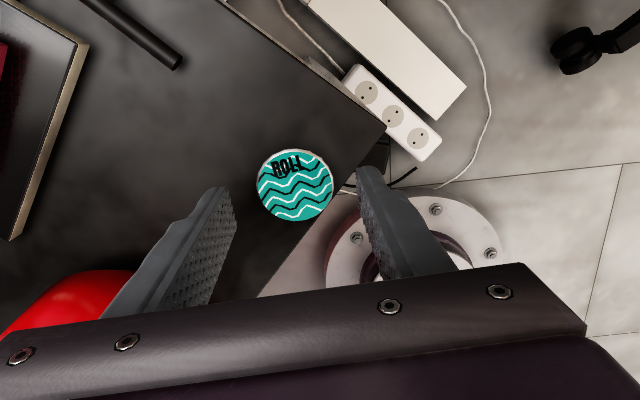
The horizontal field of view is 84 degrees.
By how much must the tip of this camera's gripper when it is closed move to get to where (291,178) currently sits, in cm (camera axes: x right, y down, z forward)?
(-0.2, -1.1, 1.1)

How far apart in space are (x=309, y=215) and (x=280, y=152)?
40mm

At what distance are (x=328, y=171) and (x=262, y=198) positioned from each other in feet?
0.13

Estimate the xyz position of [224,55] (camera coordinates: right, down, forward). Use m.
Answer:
(-0.047, -0.071, 0.176)

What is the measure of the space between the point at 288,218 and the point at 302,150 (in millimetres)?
40

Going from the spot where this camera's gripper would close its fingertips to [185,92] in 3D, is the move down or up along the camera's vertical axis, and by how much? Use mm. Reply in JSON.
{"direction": "up", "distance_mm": 54}

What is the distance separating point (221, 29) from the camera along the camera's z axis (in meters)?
0.17

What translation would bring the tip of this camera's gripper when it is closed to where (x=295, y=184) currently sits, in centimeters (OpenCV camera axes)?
(0.0, -0.8, 1.3)

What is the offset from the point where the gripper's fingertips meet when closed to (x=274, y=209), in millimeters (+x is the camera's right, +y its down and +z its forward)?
(-13, 6, 18)

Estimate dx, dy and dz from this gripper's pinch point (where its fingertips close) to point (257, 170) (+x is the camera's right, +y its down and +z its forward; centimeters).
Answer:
(-2.2, -1.5, 1.4)

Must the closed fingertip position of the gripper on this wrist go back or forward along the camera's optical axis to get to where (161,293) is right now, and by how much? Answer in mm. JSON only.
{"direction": "back", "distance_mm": 84}

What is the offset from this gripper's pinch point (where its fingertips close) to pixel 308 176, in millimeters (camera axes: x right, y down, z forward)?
(7, -12, 11)

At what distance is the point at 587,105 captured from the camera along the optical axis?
64.5 centimetres

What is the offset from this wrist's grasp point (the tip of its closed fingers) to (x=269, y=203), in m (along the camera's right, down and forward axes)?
(-0.015, 0.003, 0.016)

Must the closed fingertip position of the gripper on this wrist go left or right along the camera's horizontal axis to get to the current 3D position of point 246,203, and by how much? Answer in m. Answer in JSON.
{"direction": "left", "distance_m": 0.029}

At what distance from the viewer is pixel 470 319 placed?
0.203 ft

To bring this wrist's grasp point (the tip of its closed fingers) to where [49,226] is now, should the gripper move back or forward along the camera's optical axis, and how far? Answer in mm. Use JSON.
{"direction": "forward", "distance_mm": 22}

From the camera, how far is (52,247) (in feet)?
0.70

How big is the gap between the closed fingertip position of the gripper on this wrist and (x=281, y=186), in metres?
0.02

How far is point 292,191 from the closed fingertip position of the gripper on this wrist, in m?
0.01
